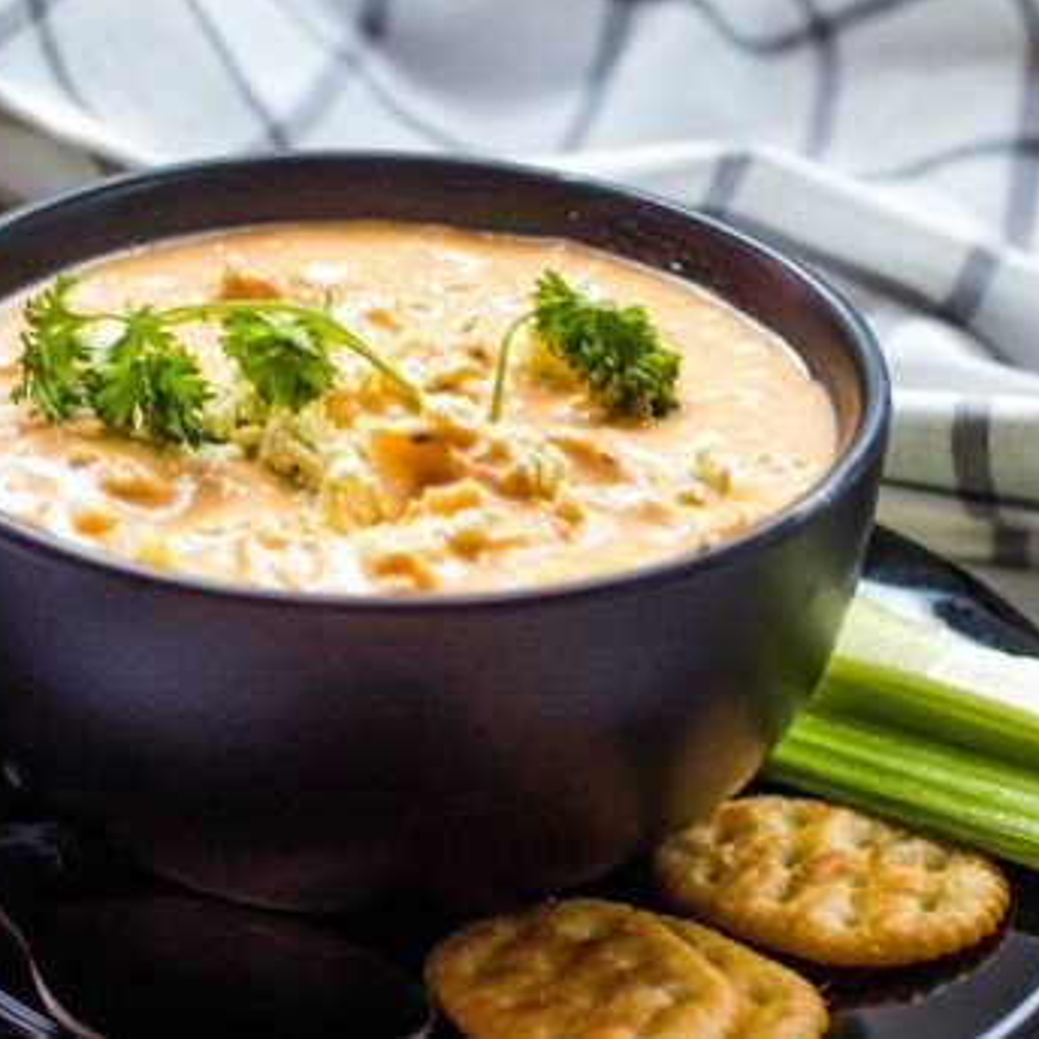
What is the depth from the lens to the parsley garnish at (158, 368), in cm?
67.3
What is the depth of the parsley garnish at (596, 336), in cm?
68.5
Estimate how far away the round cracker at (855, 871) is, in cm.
65.6
